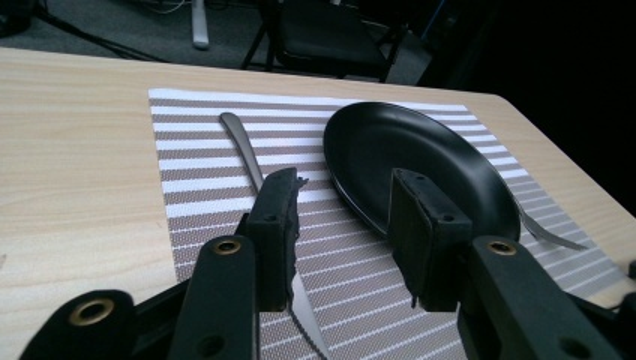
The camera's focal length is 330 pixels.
depth at the spot at [461, 153] (m):
0.377
dist the spot at [131, 84] to the plate at [405, 158] (m):
0.284
farther object (the spot at [237, 45] | the knife at [240, 141]):
spot at [237, 45]
the plate at [405, 158] depth value (m):
0.355
the spot at [306, 293] camera depth (m):
0.225
depth reading for the spot at [131, 84] (m):
0.306
